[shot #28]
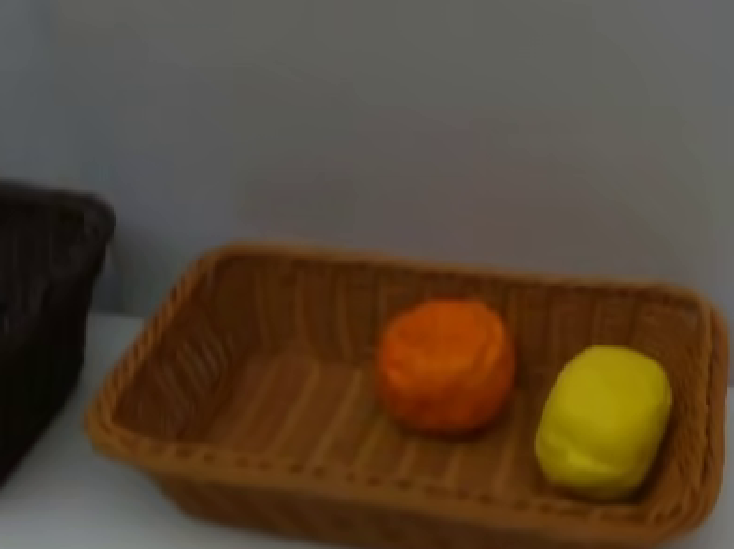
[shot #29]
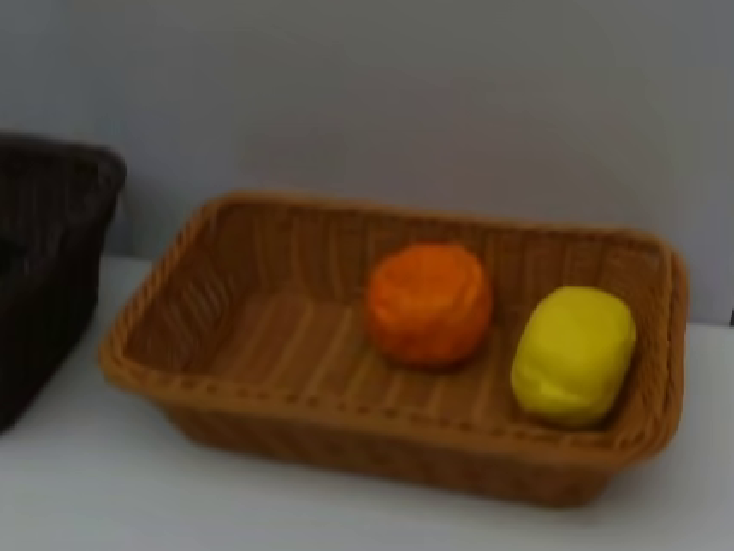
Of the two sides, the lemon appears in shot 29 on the right.
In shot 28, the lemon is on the right.
